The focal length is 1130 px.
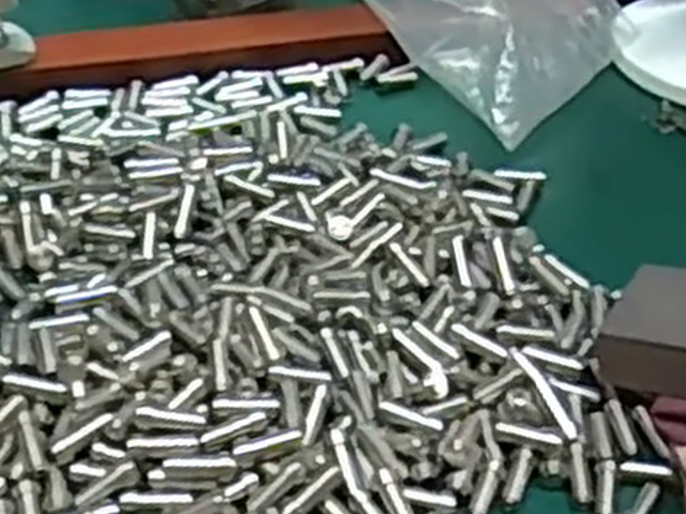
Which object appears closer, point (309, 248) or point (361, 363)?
point (361, 363)

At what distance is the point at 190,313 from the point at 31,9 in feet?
1.447

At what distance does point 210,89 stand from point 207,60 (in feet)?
0.080

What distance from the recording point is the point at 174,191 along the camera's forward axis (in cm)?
55.8

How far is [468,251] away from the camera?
0.531 metres

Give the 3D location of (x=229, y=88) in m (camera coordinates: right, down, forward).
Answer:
(-0.066, -0.099, 0.656)

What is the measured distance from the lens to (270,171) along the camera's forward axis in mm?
577

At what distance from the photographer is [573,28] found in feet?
2.262

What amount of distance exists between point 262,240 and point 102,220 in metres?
0.077

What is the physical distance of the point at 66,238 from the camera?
0.536 m

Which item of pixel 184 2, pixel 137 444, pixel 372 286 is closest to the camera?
pixel 137 444

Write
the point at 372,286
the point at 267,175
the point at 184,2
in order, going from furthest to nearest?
the point at 184,2
the point at 267,175
the point at 372,286

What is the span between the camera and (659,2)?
76.0 centimetres

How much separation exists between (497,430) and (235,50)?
31.8 centimetres

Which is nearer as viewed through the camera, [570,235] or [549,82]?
[549,82]

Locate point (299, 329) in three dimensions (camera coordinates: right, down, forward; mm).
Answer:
(-19, 32, 498)

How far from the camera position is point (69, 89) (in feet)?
2.109

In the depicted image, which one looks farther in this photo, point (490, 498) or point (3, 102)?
point (3, 102)

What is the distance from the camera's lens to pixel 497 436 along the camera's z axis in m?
0.461

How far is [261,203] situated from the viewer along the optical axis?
1.868 feet

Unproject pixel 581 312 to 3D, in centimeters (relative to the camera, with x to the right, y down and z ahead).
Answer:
(11.0, 2.5, 52.3)

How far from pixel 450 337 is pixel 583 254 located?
1.072 ft

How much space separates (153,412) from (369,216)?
16.5 centimetres
